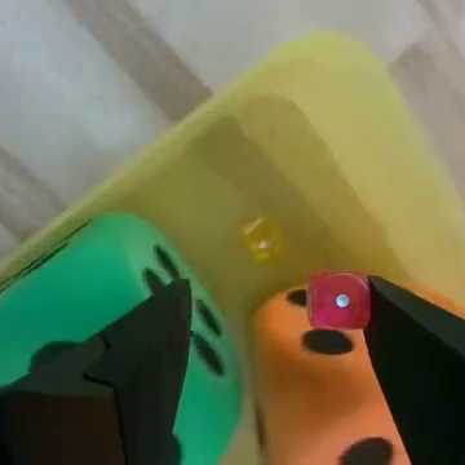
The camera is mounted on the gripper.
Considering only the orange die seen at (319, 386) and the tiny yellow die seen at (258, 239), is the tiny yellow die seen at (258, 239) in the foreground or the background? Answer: the background
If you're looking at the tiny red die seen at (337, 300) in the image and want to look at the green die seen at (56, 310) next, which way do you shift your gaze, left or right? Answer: left
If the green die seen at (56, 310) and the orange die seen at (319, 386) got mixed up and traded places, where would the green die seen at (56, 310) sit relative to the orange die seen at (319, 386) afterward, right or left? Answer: right
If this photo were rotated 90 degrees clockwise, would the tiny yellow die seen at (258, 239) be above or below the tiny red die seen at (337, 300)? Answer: above
